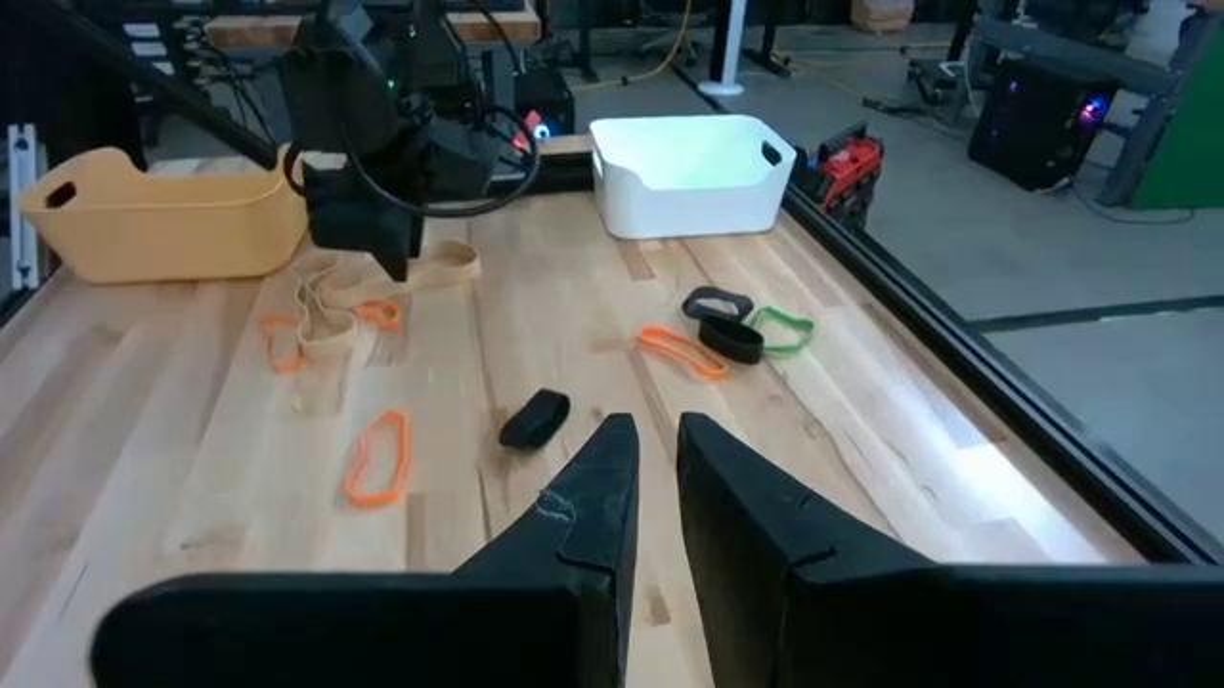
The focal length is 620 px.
Input: Would the test x > width / 2 evaluate to true for the orange basket at <134, 226>?
Output: no
Input: If the image were cropped to keep only x < width / 2, would the part of the orange basket at <134, 226> be cut out?
Output: no
